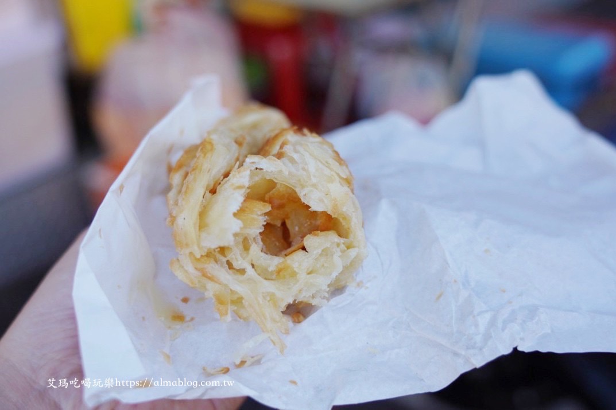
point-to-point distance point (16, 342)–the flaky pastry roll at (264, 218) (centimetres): 9.5
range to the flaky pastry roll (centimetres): 24.9
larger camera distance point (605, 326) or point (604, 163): point (604, 163)
